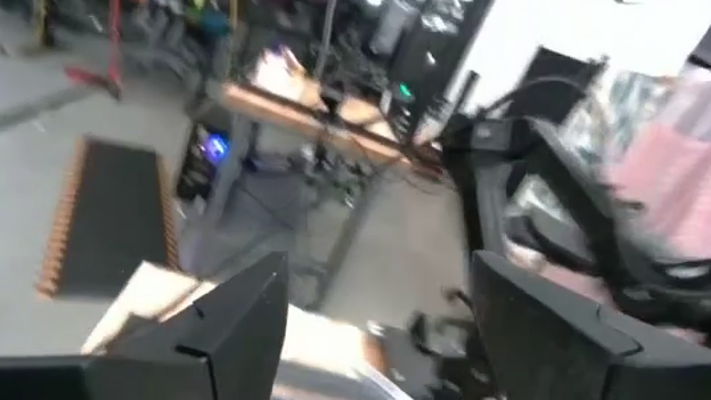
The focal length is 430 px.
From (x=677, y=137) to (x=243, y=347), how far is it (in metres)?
3.18

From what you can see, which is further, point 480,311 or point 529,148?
point 529,148

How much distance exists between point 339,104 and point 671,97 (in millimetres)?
2354

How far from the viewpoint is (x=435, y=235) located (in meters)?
3.04

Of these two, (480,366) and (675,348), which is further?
(480,366)

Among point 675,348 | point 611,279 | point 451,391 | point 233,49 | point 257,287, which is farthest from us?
point 233,49

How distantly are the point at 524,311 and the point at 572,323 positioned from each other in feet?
0.04

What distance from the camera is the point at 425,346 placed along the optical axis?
60.7 cm

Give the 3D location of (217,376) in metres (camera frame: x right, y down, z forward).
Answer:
(-0.019, 0.025, 0.059)

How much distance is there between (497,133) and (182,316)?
1.612ft

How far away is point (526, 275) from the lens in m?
0.09

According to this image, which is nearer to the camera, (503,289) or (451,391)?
(503,289)

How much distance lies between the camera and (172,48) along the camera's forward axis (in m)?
3.40

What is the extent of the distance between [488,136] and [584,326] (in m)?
0.47

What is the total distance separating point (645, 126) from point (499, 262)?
11.074ft

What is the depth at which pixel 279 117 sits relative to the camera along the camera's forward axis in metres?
1.51

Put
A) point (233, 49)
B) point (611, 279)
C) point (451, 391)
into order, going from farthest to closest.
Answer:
1. point (233, 49)
2. point (451, 391)
3. point (611, 279)

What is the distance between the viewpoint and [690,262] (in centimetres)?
34.9

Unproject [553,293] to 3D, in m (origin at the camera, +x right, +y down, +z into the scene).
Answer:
(0.037, 0.017, 0.081)

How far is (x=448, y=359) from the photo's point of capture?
49.4 cm

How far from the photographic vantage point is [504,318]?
88 mm

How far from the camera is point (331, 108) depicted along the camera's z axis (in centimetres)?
160.4

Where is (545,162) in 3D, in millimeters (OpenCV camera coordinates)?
(206, -41, 473)
